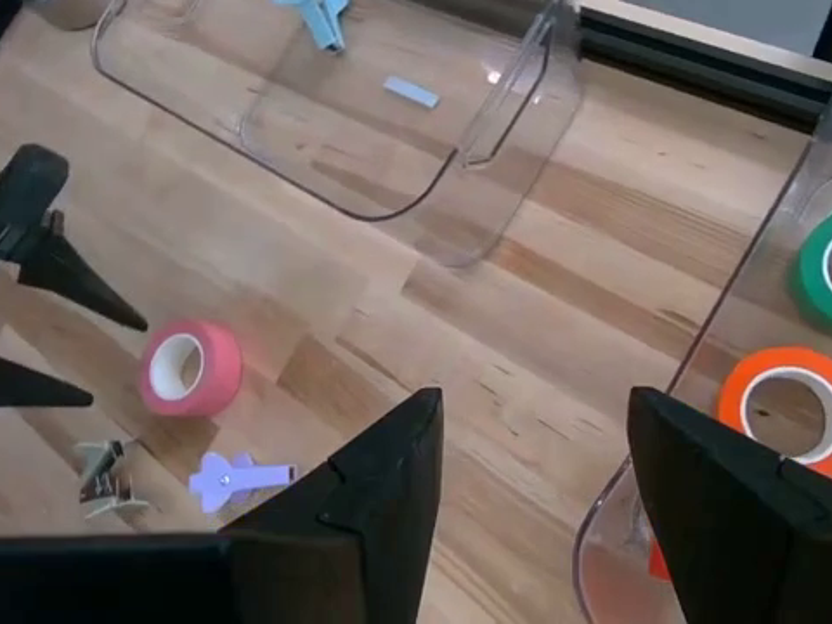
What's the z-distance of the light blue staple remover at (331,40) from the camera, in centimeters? Its depth is about 38.6 centimeters.
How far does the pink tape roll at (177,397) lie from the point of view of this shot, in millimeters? 352 millimeters or so.
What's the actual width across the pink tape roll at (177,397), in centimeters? Maybe 6.4 centimeters.
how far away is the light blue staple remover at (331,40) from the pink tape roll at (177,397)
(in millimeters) approx 260 millimeters
